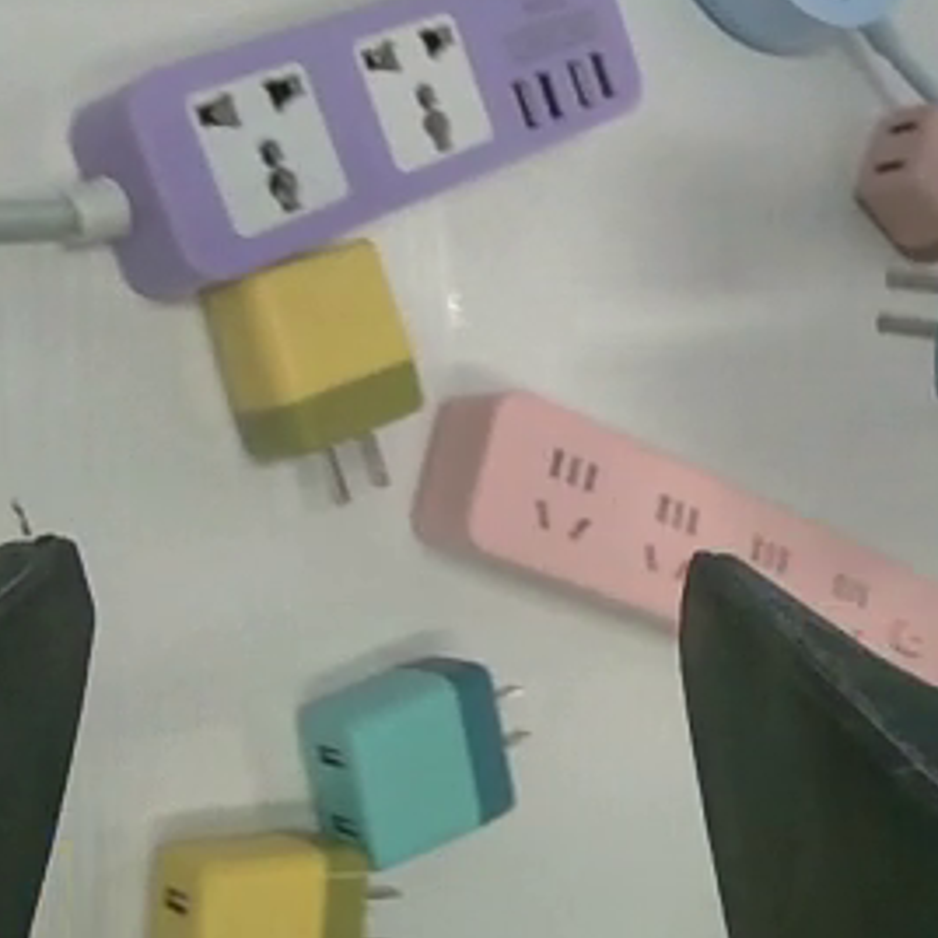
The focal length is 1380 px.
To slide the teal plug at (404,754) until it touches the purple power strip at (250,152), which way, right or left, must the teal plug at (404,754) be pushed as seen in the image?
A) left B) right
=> A
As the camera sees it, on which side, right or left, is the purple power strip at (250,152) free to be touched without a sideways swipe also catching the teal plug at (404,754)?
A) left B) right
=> A
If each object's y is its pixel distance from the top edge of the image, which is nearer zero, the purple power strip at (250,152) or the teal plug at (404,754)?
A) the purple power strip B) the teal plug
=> A
